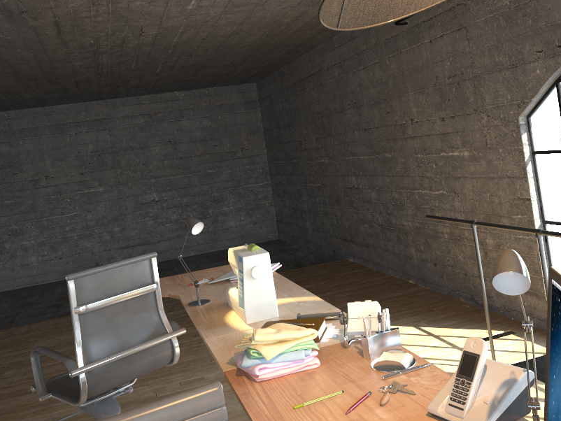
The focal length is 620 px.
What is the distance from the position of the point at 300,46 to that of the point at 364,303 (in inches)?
208

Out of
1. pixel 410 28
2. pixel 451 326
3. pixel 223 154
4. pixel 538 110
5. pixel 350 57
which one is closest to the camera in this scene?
pixel 451 326

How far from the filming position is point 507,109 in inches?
156

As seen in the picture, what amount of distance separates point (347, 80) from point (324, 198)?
1820 mm

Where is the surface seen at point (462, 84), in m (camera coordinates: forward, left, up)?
(4.39, -1.32, 0.91)

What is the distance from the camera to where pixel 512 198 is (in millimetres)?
4111

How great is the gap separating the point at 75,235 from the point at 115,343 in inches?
277

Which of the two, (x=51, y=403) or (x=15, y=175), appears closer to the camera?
(x=51, y=403)

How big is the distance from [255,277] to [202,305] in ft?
1.76

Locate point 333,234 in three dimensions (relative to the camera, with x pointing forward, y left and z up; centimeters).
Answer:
(764, -65, -29)

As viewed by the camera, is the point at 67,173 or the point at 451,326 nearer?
the point at 451,326

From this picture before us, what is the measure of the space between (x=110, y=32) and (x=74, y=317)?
2.91 m

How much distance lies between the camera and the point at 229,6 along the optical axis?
451 centimetres

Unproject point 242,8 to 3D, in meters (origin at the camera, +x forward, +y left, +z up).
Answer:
(4.63, 0.30, 1.56)

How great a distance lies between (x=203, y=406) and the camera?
1.56 m

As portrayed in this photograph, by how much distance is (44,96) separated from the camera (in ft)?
26.4

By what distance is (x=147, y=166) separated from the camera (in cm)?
961

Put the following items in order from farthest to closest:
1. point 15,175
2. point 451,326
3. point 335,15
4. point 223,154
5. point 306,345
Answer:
point 223,154 → point 15,175 → point 451,326 → point 306,345 → point 335,15

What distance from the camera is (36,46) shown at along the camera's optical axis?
4.95m

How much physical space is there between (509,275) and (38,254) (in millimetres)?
9005

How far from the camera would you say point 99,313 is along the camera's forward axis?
2737mm

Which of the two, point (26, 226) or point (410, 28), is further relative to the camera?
point (26, 226)

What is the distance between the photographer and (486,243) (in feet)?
14.8
